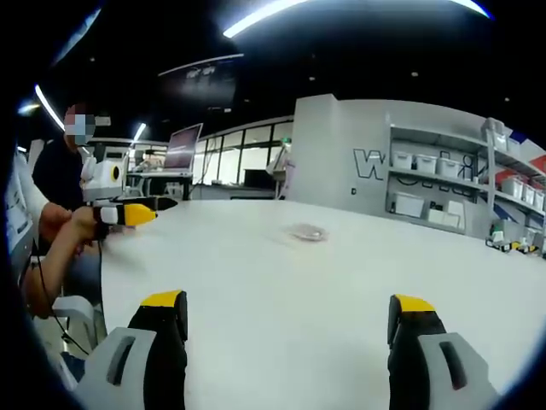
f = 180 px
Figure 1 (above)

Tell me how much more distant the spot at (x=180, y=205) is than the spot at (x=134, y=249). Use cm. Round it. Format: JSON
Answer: {"result_cm": 45}
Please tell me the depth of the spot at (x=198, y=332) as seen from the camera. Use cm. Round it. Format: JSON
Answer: {"result_cm": 10}
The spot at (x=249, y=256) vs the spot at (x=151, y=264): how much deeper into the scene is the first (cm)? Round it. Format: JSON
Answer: {"result_cm": 9}
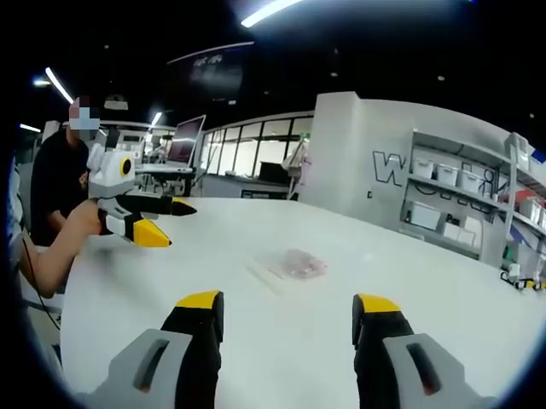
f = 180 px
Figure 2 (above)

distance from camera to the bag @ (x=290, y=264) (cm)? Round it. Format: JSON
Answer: {"result_cm": 34}
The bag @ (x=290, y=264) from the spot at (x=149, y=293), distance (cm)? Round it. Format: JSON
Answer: {"result_cm": 25}
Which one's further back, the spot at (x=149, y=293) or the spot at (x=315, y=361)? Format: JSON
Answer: {"result": "spot at (x=149, y=293)"}
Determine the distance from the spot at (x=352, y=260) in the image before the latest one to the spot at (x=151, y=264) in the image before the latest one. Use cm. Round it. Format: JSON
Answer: {"result_cm": 32}
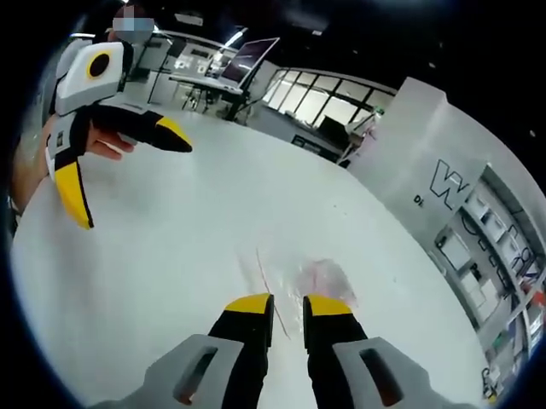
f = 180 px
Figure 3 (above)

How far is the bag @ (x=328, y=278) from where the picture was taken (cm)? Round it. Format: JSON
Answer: {"result_cm": 22}
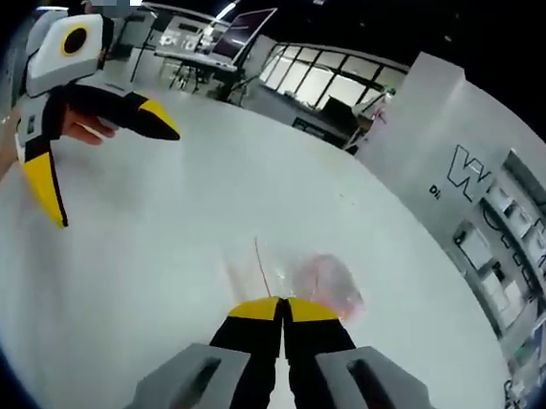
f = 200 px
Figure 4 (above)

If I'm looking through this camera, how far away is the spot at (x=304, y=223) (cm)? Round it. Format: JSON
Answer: {"result_cm": 29}
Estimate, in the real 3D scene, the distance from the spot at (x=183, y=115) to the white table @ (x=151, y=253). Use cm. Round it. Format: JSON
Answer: {"result_cm": 37}
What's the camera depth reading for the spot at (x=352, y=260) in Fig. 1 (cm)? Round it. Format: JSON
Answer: {"result_cm": 30}
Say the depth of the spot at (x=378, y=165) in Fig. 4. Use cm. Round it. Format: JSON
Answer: {"result_cm": 257}
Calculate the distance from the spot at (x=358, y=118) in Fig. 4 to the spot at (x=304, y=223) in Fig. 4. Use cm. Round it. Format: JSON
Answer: {"result_cm": 280}
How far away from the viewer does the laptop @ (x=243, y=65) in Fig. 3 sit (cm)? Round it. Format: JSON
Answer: {"result_cm": 50}
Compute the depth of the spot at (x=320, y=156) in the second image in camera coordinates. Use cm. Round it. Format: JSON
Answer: {"result_cm": 305}
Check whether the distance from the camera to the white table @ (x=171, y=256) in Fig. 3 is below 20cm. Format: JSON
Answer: {"result": true}
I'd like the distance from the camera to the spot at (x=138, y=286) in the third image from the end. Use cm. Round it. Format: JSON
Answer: {"result_cm": 16}
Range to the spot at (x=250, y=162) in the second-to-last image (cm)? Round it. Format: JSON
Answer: {"result_cm": 40}
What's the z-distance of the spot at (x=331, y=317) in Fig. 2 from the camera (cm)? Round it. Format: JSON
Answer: {"result_cm": 20}
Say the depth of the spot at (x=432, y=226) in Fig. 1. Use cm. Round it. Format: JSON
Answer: {"result_cm": 172}
